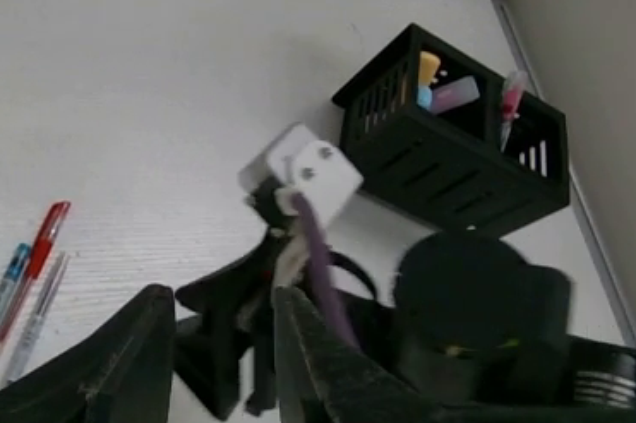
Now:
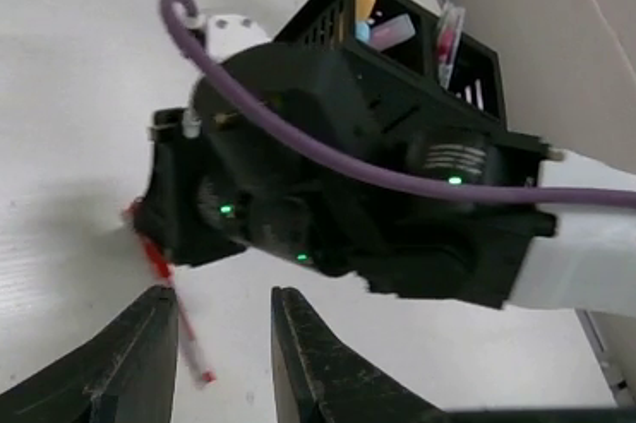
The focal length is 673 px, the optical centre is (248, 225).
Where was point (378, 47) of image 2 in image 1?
[439, 109]
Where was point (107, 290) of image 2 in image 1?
hidden
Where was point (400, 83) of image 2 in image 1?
[459, 148]
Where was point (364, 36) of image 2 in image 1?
[425, 101]
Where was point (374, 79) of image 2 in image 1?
[433, 144]
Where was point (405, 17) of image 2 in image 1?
[469, 80]
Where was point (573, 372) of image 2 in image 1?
out of view
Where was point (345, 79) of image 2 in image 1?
moved
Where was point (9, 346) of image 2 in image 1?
hidden
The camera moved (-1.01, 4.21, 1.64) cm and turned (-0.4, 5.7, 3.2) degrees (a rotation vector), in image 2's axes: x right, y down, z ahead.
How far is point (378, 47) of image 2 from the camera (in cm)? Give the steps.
Same point in image 1: (439, 109)
Lens distortion: small
Without the rotation = (439, 109) rotated by (0.4, -5.7, -3.2) degrees = (362, 98)
Parallax in y = 98 − 47 = 51 px
Pixels from centre = 98 − 225 = -127 px
Depth = (focal length × move down − pixels from centre × move ahead) ÷ parallax = (673 × 4.21 − (-127) × 1.64) ÷ 51 = (2833.33 − (-208.28)) ÷ 51 = 3041.61 ÷ 51 = 59.6 cm
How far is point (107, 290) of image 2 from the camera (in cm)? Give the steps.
Same point in image 1: hidden, so can't triangulate
Depth by eye ≈ 48.2 cm
